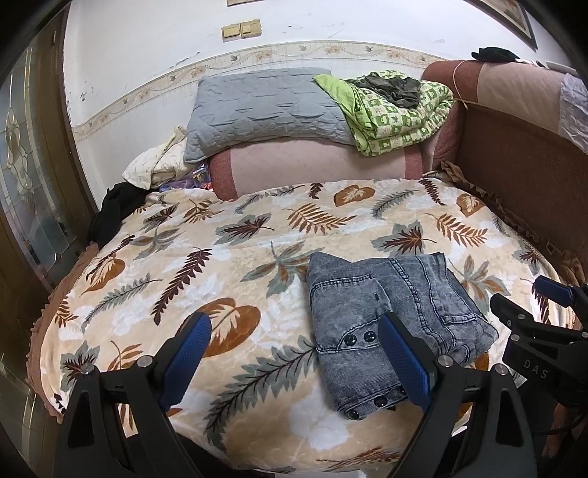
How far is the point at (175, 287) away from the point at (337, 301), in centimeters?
Roughly 31.6 centimeters in a straight line.
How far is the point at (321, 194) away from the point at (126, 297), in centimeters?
Roughly 60.1 centimeters in a straight line.
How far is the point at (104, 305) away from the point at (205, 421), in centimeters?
Roughly 36.9 centimeters in a straight line.
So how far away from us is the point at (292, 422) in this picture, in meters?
0.209 meters or so.
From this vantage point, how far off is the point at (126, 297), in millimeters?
It's 389 millimeters away.
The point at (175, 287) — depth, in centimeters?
About 40.6 centimeters.
